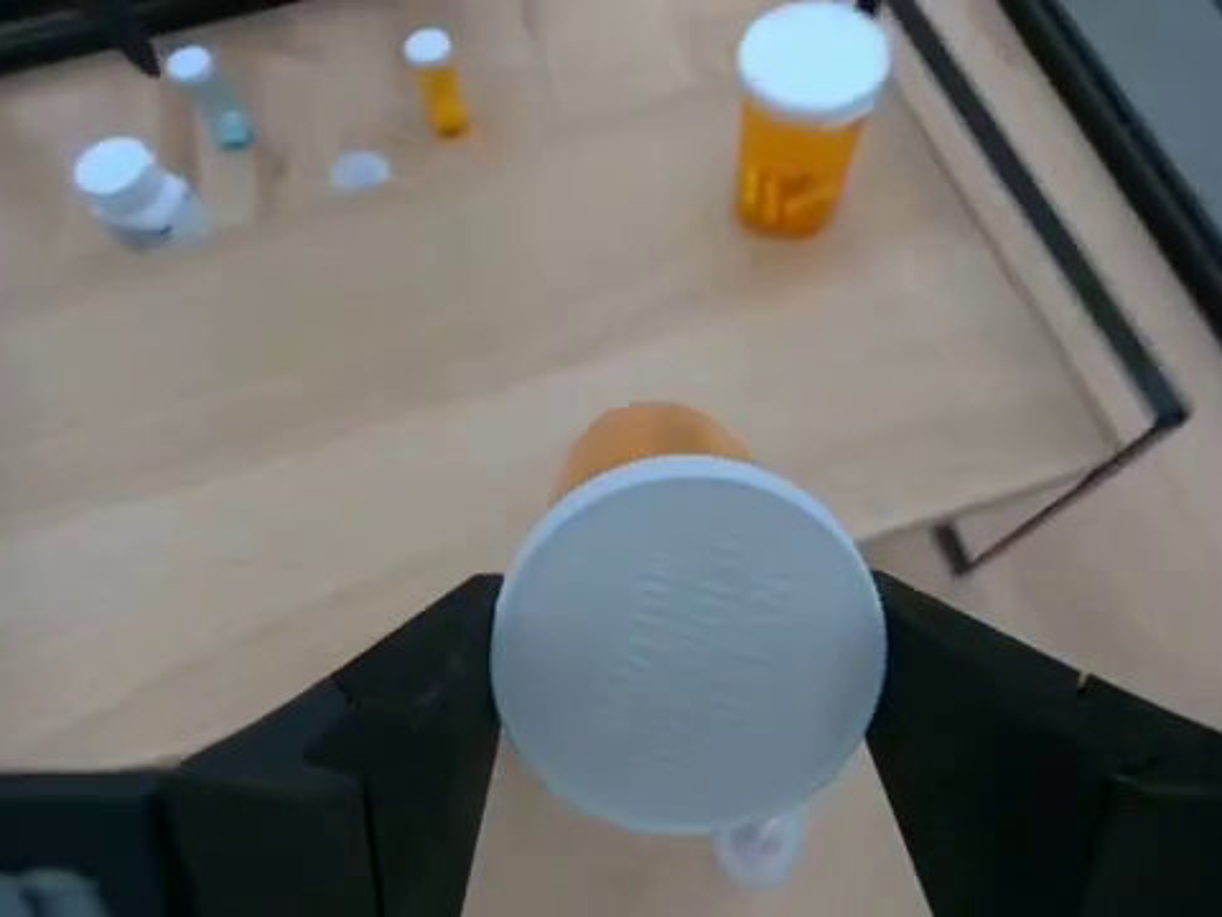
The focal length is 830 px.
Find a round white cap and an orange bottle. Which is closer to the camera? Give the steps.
Round white cap: pixel (693, 638), depth ≈ 8.6 cm
Orange bottle: pixel (810, 59), depth ≈ 24.1 cm
Depths: 8.6 < 24.1
Answer: round white cap
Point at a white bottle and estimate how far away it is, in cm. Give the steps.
Pixel: (143, 202)
Edge pixels: (110, 229), (167, 172)
Span in pixels = √((167 - 110)² + (229 - 172)²) = 81 px
Actual span ≈ 4.4 cm
Depth = focal length × actual span / span in pixels = 830 × 4.4 / 81 = 45.1 cm
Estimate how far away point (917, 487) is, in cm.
25.7
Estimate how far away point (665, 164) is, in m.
0.314
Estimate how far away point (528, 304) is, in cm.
29.5
